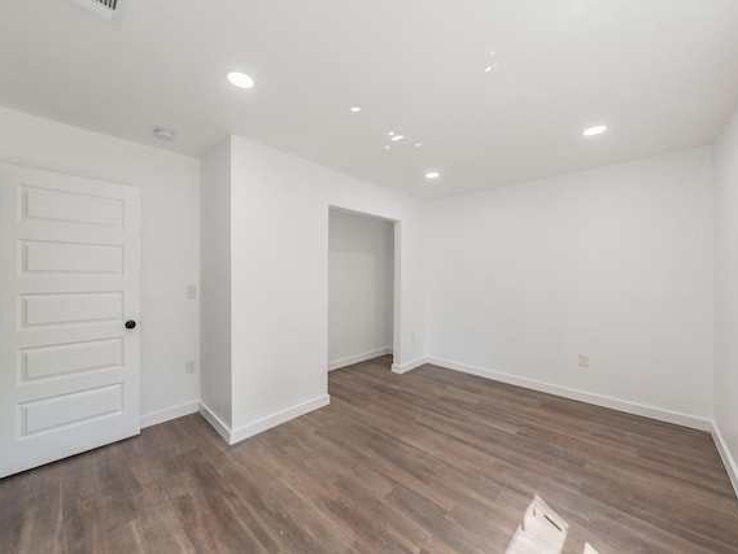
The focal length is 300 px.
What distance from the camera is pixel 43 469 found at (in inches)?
80.2

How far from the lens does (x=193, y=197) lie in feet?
9.30

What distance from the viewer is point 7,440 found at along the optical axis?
193cm

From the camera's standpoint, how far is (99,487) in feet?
6.15

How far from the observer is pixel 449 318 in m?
4.38

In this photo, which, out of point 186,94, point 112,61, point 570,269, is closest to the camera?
point 112,61

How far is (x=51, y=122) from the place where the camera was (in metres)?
2.15

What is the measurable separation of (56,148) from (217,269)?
1.40 meters

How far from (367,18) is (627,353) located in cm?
361

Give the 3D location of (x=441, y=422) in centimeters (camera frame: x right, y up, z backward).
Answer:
(67, -135, -281)

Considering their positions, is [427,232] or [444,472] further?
[427,232]

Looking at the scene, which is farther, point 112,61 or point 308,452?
point 308,452

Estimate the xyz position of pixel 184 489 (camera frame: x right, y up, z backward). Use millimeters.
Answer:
(-1174, -1352, -1875)

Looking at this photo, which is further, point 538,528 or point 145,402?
point 145,402

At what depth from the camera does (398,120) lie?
7.14 ft

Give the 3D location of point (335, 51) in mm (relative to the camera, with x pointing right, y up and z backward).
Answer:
(-172, 1133, -1504)

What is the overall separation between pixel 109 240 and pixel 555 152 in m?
3.86

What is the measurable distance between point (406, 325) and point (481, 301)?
106 cm

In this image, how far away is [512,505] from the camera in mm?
1822

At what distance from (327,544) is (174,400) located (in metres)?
2.03

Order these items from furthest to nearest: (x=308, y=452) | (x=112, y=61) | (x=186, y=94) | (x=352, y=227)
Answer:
(x=352, y=227) > (x=308, y=452) > (x=186, y=94) > (x=112, y=61)

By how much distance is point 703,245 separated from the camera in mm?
2706

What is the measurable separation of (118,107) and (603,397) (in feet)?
16.1
